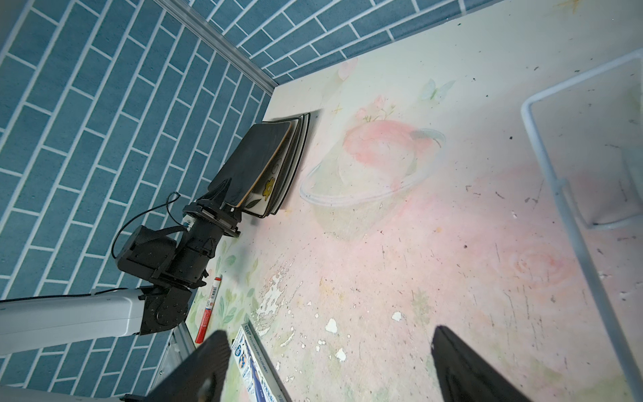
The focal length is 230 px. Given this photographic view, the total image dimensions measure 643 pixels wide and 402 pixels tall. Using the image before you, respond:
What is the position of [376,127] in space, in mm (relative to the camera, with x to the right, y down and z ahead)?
(83, -128, 376)

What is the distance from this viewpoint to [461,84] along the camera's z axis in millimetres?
299

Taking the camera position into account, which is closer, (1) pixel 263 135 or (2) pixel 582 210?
(2) pixel 582 210

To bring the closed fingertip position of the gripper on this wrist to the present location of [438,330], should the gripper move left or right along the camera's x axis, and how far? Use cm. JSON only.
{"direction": "right", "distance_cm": 4.7}

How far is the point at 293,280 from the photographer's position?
0.402 meters

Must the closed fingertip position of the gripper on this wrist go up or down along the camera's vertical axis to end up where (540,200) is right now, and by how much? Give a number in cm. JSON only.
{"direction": "up", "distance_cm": 5.9}

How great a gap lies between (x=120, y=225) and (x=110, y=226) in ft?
0.055

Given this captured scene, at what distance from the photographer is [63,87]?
46.4 centimetres

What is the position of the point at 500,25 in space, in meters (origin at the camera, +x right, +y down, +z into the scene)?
(0.220, -0.220, 0.288)

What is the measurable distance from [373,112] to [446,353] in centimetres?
37.2

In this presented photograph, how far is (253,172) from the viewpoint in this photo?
0.482 meters

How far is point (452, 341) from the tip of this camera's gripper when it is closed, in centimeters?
4.9

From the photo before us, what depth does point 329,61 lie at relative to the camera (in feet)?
1.828

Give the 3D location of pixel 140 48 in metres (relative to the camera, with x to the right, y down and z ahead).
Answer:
(-0.438, -0.356, 0.533)

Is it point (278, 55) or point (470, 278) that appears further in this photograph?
point (278, 55)

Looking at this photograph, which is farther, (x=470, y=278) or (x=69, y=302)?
(x=69, y=302)

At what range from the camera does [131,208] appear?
1.855 feet

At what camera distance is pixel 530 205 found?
8.51 inches

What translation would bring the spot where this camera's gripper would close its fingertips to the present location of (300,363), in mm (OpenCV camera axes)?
(-38, 165, 246)

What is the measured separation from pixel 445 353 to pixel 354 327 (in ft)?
0.763

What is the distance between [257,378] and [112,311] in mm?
231

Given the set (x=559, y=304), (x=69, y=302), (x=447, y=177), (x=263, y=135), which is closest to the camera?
(x=559, y=304)

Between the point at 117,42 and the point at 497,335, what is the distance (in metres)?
0.829

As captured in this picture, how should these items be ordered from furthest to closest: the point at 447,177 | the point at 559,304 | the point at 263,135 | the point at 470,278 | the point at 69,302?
the point at 263,135 > the point at 69,302 > the point at 447,177 > the point at 470,278 > the point at 559,304

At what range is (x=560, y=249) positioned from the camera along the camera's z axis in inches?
7.67

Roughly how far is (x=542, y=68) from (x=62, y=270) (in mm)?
899

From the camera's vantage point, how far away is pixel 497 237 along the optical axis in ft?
0.743
